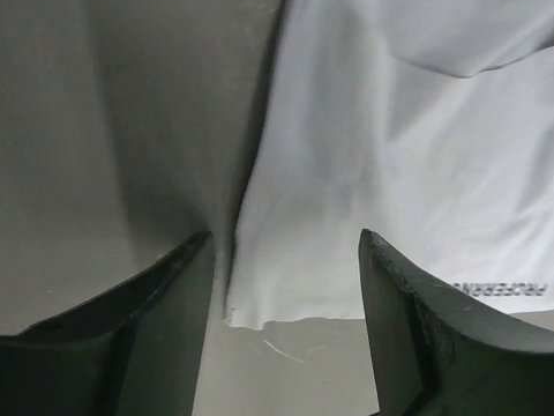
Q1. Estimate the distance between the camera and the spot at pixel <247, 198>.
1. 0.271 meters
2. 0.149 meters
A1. 2

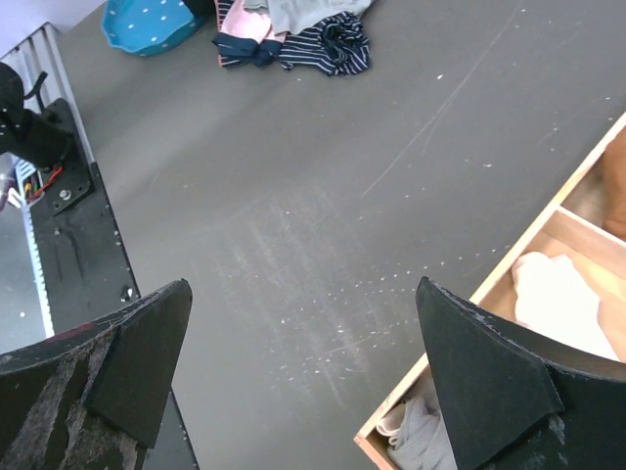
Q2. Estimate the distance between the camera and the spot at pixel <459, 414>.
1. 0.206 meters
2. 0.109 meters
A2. 2

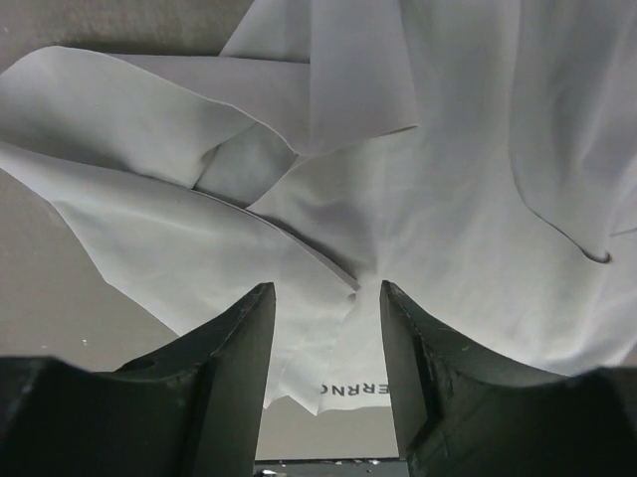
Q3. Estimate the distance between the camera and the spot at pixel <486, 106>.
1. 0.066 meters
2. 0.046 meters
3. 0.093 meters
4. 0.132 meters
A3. 4

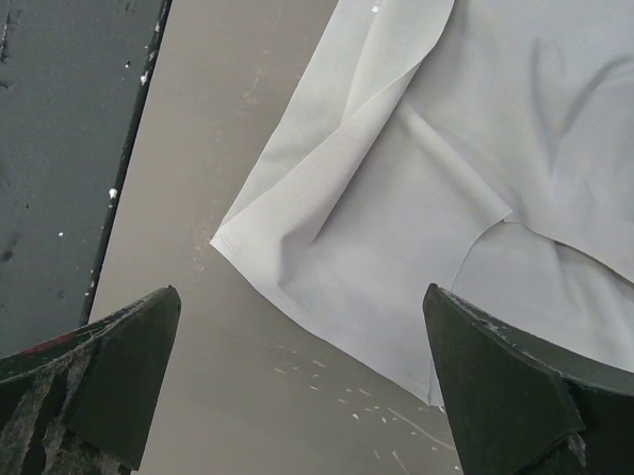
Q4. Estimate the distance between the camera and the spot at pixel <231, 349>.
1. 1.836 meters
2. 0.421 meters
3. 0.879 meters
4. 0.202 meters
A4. 4

